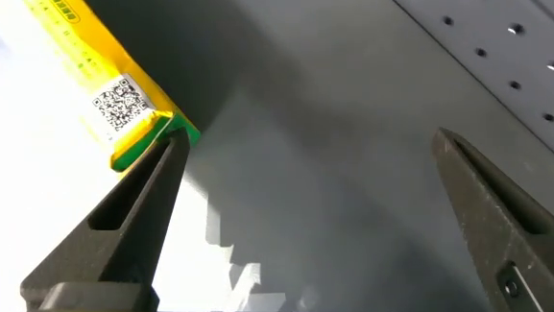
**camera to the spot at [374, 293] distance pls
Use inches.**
6.4 in

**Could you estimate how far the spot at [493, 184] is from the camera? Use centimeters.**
9.1 cm

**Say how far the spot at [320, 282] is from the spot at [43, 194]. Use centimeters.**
14.2 cm

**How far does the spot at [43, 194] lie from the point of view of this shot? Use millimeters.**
156 mm

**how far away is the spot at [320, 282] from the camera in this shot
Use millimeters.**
158 mm

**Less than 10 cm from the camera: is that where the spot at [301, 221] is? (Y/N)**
N

